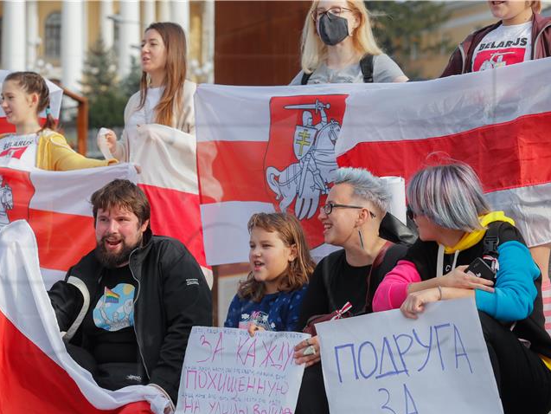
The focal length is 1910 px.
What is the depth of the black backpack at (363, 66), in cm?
941.4
